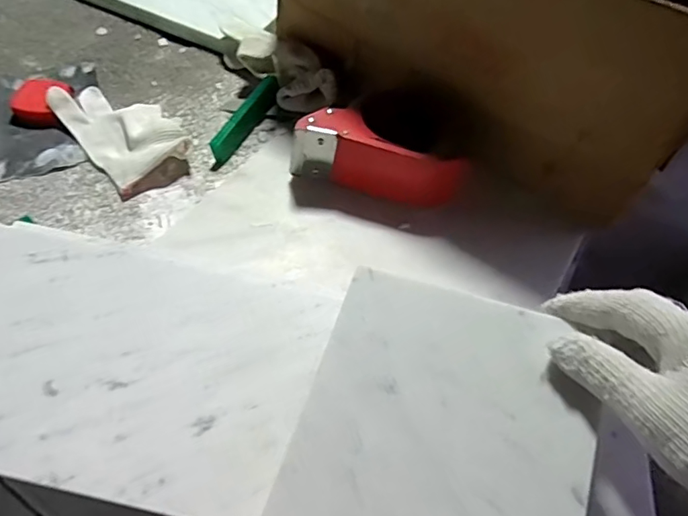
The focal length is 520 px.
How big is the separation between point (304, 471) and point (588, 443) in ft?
0.488

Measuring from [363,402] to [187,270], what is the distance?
16.2cm

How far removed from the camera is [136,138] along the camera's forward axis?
50.2cm

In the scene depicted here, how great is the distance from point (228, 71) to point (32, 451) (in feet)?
1.472

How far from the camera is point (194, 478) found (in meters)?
0.287

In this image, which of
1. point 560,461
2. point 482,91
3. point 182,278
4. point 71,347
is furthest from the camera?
point 482,91

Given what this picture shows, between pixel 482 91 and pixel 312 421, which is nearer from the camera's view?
pixel 312 421

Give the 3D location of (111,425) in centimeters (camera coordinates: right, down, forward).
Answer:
(-13.5, 9.7, 30.0)

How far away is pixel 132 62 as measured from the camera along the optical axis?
0.597 meters

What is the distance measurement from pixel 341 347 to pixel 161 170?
29.2 centimetres

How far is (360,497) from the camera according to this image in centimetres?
26.8

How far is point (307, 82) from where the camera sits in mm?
539

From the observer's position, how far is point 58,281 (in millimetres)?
350

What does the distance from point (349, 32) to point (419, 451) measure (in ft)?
1.359

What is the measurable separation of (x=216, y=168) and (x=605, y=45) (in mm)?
349

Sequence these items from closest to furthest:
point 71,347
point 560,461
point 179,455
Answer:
1. point 560,461
2. point 179,455
3. point 71,347

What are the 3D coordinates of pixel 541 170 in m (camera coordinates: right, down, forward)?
(0.180, -0.080, 0.475)

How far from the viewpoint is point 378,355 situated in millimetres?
302

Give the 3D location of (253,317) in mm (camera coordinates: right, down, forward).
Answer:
(-61, 40, 349)

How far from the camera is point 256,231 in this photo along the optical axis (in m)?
0.453

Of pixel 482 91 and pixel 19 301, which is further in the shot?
pixel 482 91

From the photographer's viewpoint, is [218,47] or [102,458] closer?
[102,458]

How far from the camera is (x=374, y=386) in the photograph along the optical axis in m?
0.293
